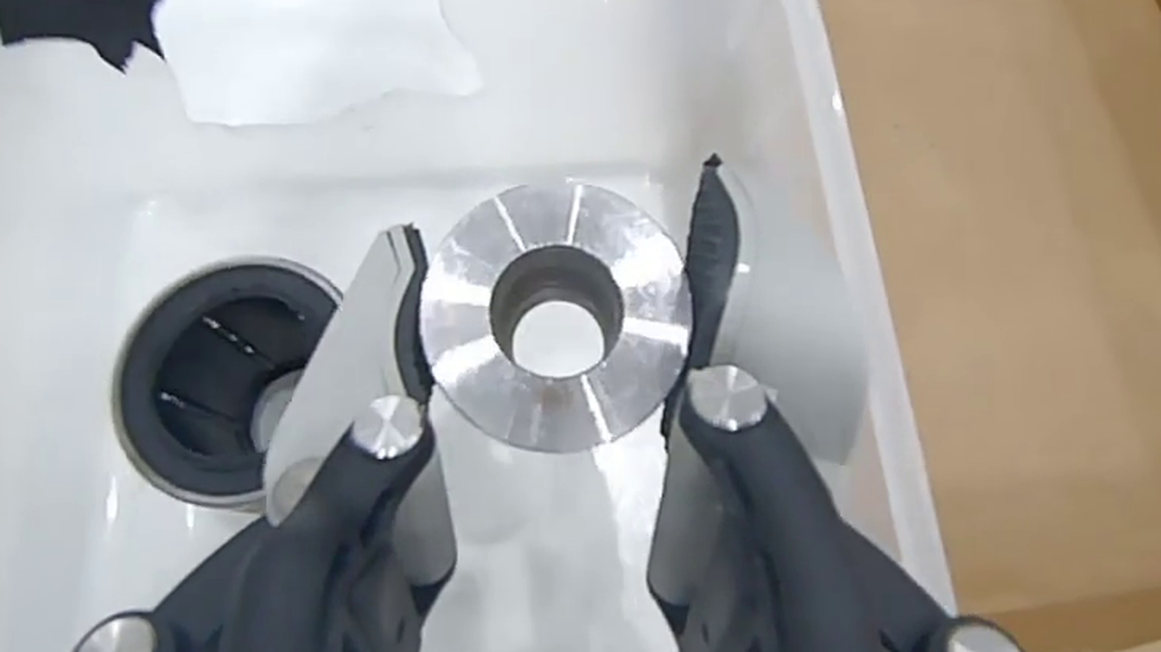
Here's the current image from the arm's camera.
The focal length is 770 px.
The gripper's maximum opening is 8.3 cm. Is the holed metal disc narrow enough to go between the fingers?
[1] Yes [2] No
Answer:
1
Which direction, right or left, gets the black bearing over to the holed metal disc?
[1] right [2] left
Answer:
1
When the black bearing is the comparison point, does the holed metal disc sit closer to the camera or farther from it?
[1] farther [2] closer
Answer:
2
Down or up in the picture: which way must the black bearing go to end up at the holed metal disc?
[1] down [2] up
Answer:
2
